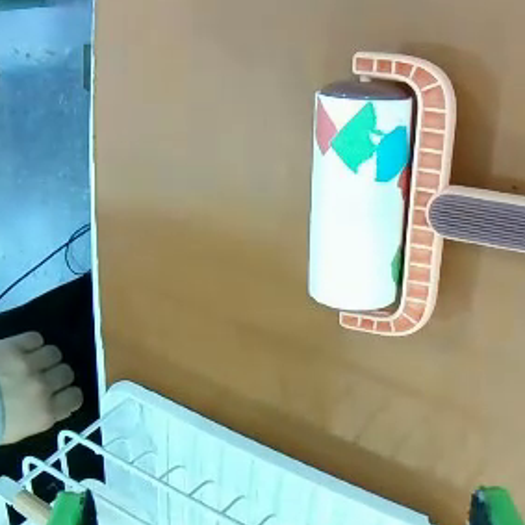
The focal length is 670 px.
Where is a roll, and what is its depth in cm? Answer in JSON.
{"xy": [362, 115], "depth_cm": 28.3}
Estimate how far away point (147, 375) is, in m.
0.496
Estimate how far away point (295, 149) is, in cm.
35.9
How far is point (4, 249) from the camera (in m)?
1.534
